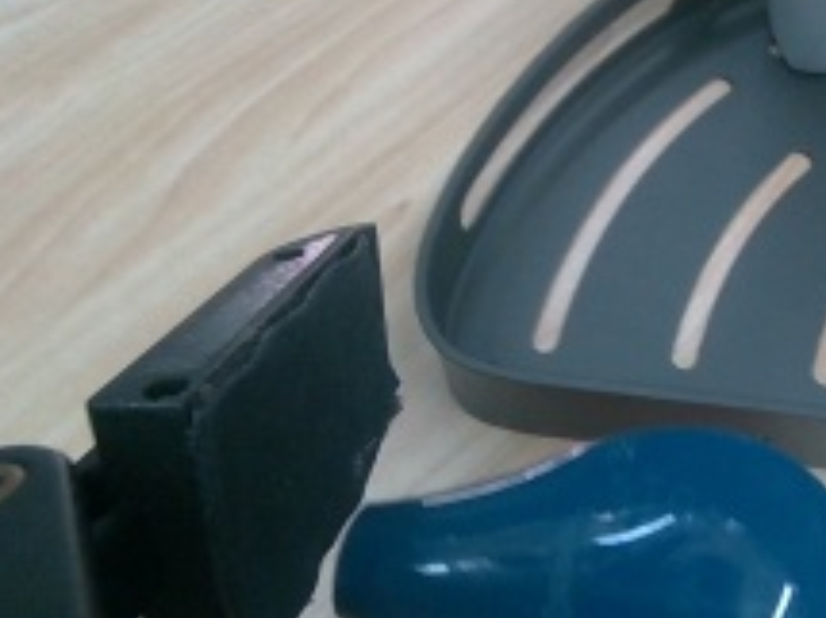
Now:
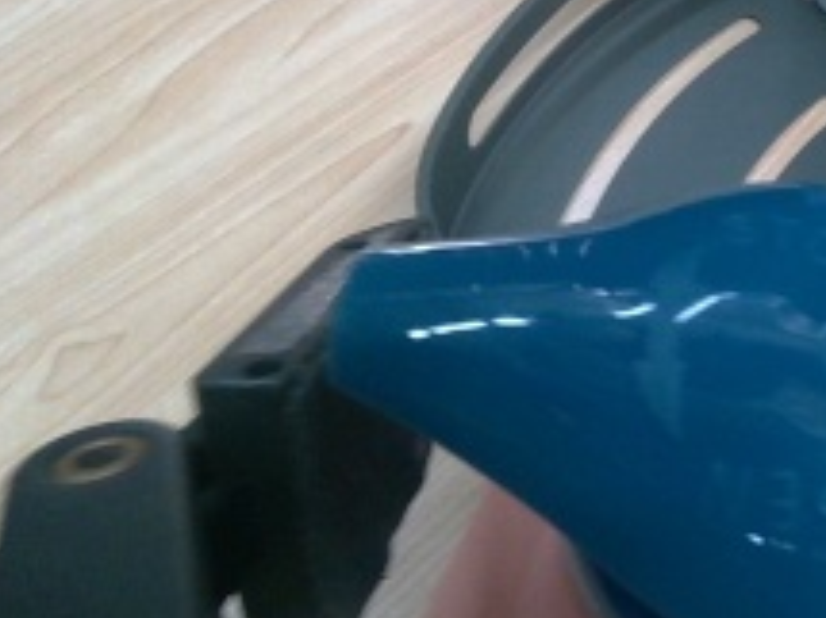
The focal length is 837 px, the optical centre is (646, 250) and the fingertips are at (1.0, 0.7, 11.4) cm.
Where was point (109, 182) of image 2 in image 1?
[142, 272]
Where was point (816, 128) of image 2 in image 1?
[784, 186]
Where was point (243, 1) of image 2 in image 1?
[253, 87]
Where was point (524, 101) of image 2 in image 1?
[512, 177]
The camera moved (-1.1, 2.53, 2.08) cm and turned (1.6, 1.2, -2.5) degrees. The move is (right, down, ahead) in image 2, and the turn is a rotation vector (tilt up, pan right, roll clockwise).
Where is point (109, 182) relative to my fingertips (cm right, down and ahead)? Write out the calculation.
Match in image 1: (142, 272)
Lens distortion: small
With the camera's turn undone = (142, 272) rotated by (-1.6, -1.2, 2.5) degrees = (116, 273)
Disparity in y = 273 - 182 = 91 px
Pixels from centre = 273 - 250 = 23 px
Depth = (focal length × move down - pixels from centre × move ahead) / disparity = (837 × 2.53 - 23 × 2.08) / 91 = (2117.61 - 47.84) / 91 = 2069.77 / 91 = 22.7 cm
Right of the camera = (x - centre x) × depth / focal length = (109 - 646) × 22.7 / 837 = -14.6 cm
Down from the camera = (y - centre y) × depth / focal length = (182 - 250) × 22.7 / 837 = -1.8 cm
From the fingertips = (right, down, depth) - fingertips = (-14.6, -1.8, 22.7) - (1.0, 0.7, 11.4) = (-15.6, -2.5, 11.3) cm
Between the fingers? no
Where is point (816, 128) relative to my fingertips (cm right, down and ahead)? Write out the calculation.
Match in image 1: (784, 186)
Lens distortion: small
With the camera's turn undone = (784, 186) rotated by (-1.6, -1.2, 2.5) degrees = (768, 215)
Disparity in y = 215 - 128 = 87 px
Pixels from centre = 215 - 250 = -35 px
Depth = (focal length × move down - pixels from centre × move ahead) / disparity = (837 × 2.53 - (-35) × 2.08) / 87 = (2117.61 - (-72.8)) / 87 = 2190.41 / 87 = 25.2 cm
Right of the camera = (x - centre x) × depth / focal length = (816 - 646) × 25.2 / 837 = 5.1 cm
Down from the camera = (y - centre y) × depth / focal length = (128 - 250) × 25.2 / 837 = -3.7 cm
From the fingertips = (right, down, depth) - fingertips = (5.1, -3.7, 25.2) - (1.0, 0.7, 11.4) = (4.1, -4.4, 13.8) cm
Between the fingers? no
